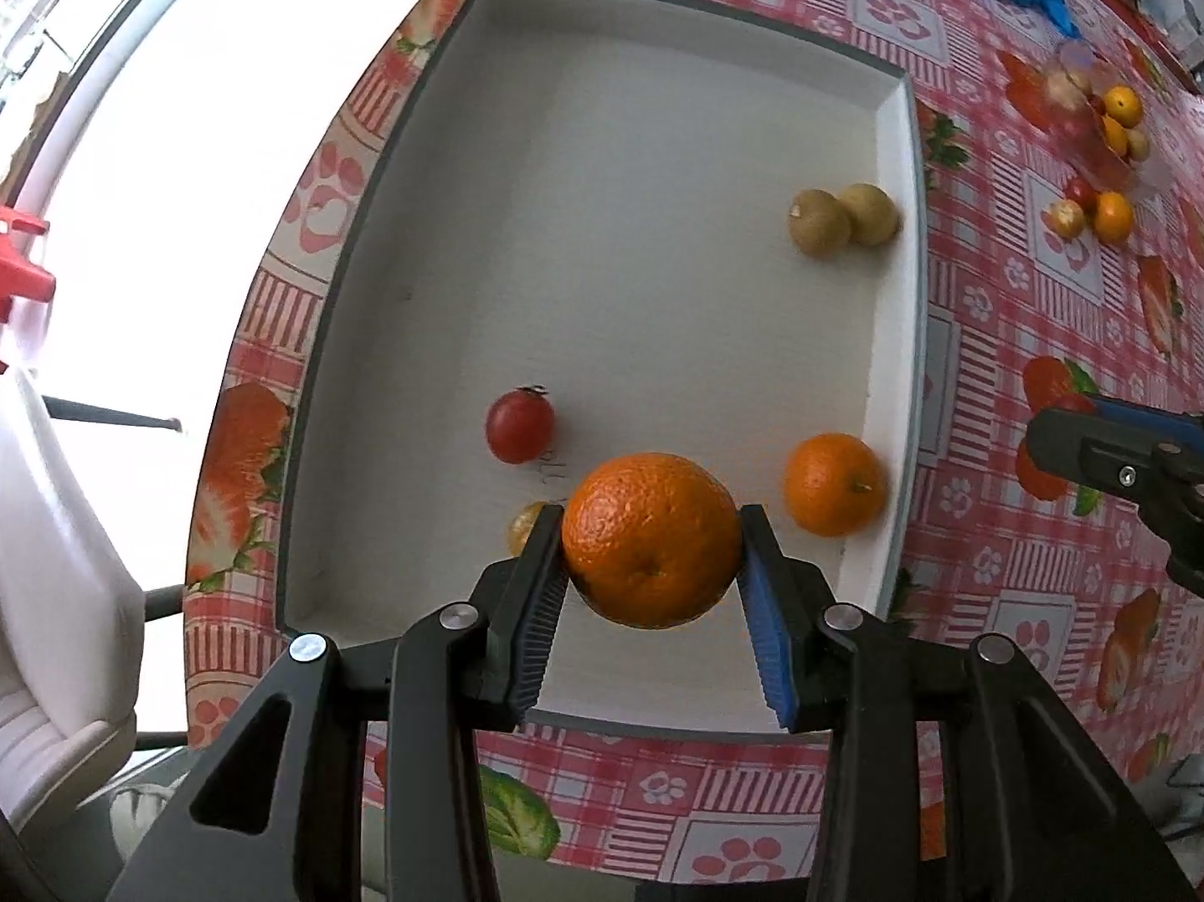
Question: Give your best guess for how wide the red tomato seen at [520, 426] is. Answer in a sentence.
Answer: The red tomato seen at [520, 426] is approximately 2.5 cm in width.

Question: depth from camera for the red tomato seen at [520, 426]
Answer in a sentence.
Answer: The z-distance from the camera to the red tomato seen at [520, 426] is 16.7 cm.

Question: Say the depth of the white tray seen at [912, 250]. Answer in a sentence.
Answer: The white tray seen at [912, 250] appears at a camera distance of 18.9 cm.

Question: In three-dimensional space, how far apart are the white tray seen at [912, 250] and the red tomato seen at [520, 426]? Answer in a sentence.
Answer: Taking depth into account, the white tray seen at [912, 250] and the red tomato seen at [520, 426] are 16.8 cm apart.

